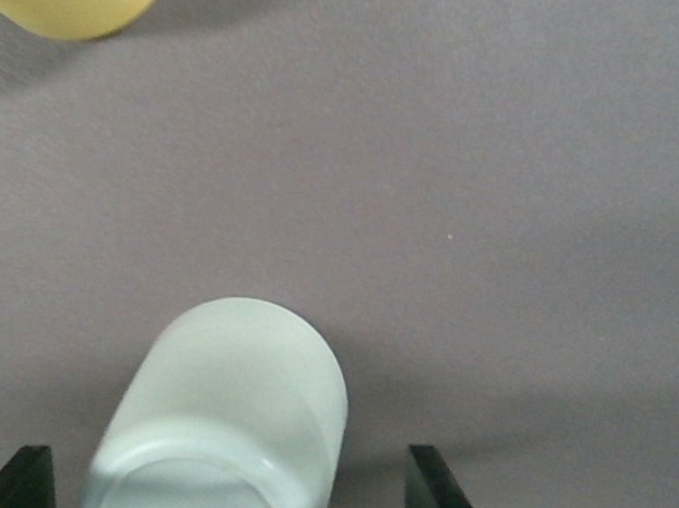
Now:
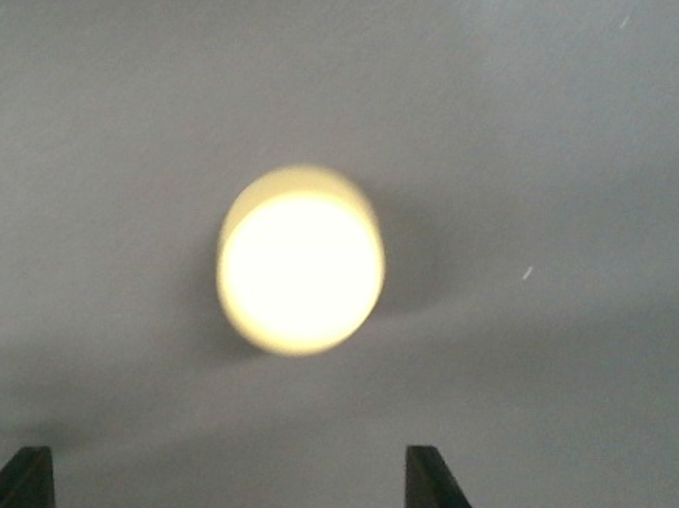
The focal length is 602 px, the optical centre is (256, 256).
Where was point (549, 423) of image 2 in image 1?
[445, 212]
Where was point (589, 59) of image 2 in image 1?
out of view
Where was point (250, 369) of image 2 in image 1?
[11, 113]
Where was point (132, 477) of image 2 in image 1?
out of view
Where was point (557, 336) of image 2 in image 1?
[458, 73]
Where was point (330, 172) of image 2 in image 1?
out of view
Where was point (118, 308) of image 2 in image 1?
out of view
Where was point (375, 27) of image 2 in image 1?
out of view
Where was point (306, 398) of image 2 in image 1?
[89, 160]
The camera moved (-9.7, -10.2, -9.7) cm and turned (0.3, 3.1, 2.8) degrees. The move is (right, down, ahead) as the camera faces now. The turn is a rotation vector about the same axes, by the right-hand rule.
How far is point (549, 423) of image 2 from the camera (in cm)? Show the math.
In image 1: (445, 212)
Lens distortion: small
With the camera's turn undone = (445, 212) rotated by (-0.3, -3.1, -2.8) degrees = (407, 208)
Parallax in y = 208 - 423 = -215 px
Pixels from centre = 208 - 256 = -48 px
Depth = (focal length * move down - pixels from centre * move ahead) / parallax = (602 * (-10.2) - (-48) * (-9.7)) / (-215) = (-6140.4 - 465.6) / (-215) = -6606 / (-215) = 30.7 cm
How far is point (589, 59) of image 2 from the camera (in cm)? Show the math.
In image 1: out of view, so can't triangulate
Depth by eye ≈ 27.8 cm
